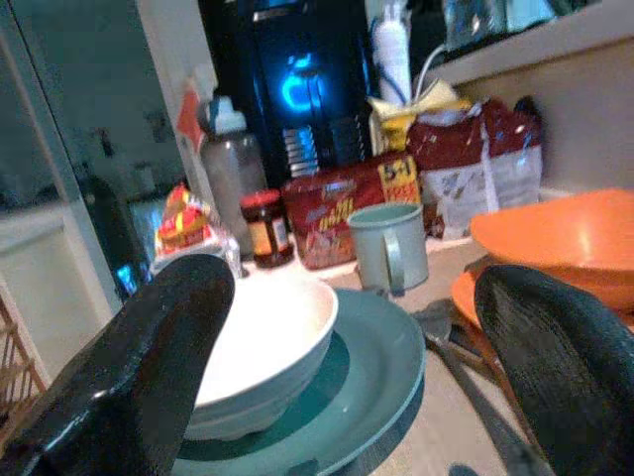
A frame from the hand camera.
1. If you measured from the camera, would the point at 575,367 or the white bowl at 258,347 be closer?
The point at 575,367.
